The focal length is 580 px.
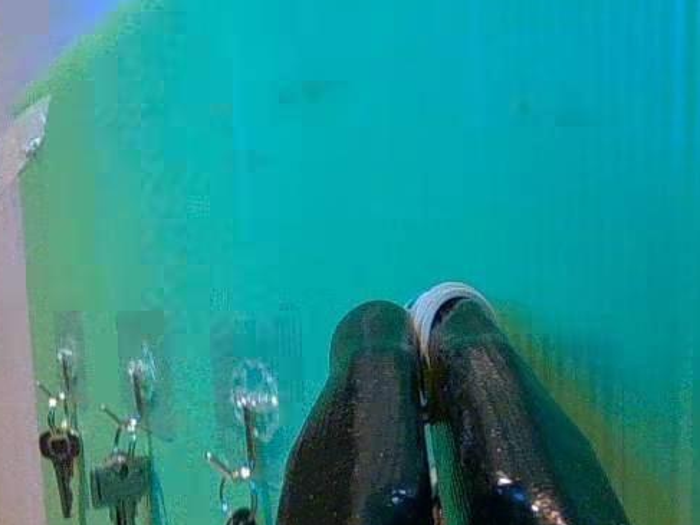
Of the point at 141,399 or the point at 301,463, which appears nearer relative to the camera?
the point at 301,463

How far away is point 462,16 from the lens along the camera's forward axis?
119 millimetres

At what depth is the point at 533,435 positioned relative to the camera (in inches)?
2.53

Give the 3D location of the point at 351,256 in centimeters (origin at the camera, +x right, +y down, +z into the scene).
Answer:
(0.1, -0.1, 14.8)

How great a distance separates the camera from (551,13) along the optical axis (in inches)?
4.15

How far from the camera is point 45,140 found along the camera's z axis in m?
0.354

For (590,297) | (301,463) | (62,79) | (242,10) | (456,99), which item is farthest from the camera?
(62,79)

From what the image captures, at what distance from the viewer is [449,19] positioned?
4.79 inches

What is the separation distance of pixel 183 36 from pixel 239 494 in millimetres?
162

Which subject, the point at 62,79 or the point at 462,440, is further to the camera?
the point at 62,79

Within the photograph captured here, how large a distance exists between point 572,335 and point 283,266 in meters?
0.092

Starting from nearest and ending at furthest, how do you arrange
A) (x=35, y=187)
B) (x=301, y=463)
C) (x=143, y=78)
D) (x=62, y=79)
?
1. (x=301, y=463)
2. (x=143, y=78)
3. (x=62, y=79)
4. (x=35, y=187)

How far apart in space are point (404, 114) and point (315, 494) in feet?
0.301

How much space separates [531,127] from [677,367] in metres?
0.050

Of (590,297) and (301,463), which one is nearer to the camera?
(301,463)

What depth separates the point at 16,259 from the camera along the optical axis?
42.5 cm

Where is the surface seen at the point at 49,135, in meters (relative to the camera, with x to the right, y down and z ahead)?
(-0.174, -0.073, 0.346)

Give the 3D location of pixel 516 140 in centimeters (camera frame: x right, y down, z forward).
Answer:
(3.2, -2.3, 11.1)

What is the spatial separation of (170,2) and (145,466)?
192 millimetres

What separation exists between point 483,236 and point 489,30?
0.040 meters

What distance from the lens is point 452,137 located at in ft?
0.402

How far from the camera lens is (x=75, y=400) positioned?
33.4cm

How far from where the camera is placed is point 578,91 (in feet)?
0.334
